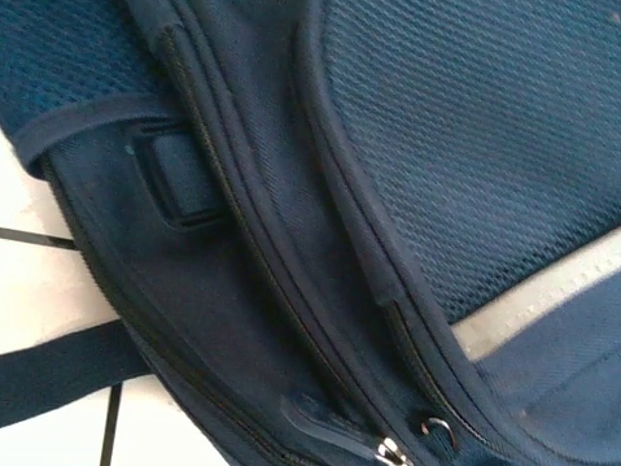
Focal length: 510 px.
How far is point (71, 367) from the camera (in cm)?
17.4
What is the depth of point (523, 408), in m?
0.12
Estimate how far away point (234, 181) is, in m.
0.12
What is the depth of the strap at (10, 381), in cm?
16.7
